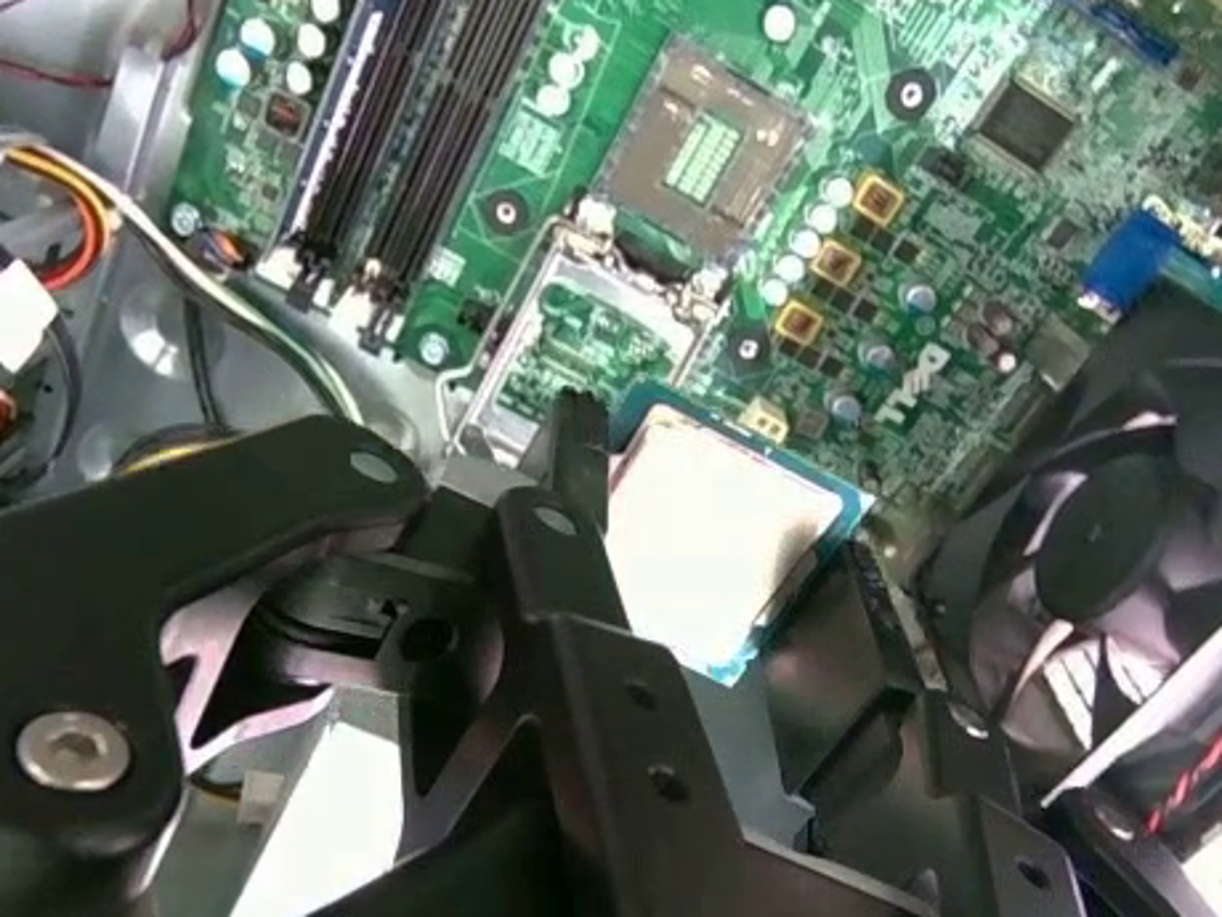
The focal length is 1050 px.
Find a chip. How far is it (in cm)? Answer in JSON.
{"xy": [1026, 126], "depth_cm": 26.1}
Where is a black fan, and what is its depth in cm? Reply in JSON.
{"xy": [1162, 506], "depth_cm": 20.1}
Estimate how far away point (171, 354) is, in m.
0.308
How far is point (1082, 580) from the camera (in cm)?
21.2
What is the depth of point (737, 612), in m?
0.155
